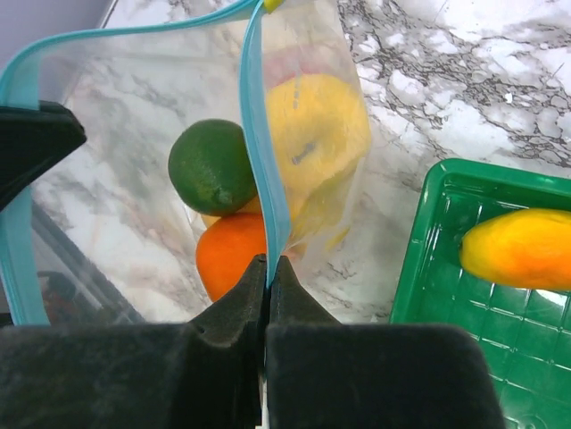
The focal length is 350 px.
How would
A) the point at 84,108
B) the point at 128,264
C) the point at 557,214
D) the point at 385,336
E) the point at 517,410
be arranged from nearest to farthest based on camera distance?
the point at 385,336
the point at 557,214
the point at 517,410
the point at 128,264
the point at 84,108

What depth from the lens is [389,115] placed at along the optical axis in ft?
1.061

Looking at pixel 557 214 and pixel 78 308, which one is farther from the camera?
pixel 78 308

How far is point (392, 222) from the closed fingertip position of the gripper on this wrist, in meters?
0.198

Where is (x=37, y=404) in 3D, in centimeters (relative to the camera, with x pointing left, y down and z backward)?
(2.1, 1.6, -2.9)

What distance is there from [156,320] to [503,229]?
36.6 centimetres

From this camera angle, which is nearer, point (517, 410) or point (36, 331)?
point (36, 331)

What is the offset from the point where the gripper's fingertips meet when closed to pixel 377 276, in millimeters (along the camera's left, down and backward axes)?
(-88, 35, -173)

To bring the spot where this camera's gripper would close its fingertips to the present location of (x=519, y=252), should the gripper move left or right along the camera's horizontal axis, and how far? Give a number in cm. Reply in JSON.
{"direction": "right", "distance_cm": 16.1}

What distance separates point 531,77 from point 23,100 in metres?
0.343

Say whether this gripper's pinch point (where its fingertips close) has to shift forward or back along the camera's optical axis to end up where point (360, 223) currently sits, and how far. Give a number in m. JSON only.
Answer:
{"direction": "forward", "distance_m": 0.180}

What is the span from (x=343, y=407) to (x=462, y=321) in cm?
30.9

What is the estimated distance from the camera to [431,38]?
313 millimetres

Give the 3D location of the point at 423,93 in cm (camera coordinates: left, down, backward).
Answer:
(-12.2, -11.1, -31.4)

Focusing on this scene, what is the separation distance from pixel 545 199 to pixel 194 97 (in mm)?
352

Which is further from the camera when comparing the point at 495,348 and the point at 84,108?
the point at 84,108

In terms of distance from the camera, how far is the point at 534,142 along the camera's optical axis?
0.925ft

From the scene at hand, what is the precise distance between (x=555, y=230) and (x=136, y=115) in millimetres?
438

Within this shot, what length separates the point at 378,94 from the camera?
0.328 m

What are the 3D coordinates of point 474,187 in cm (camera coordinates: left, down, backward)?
(-14.4, -2.3, -26.9)

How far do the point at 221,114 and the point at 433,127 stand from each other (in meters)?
0.220

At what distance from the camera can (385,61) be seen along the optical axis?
1.071 feet

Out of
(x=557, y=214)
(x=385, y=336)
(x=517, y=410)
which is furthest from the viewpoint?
(x=517, y=410)

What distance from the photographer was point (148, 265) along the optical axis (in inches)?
16.36

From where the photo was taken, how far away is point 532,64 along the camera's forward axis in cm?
28.4

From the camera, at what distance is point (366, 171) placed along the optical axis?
1.081ft

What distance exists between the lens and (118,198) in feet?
1.432
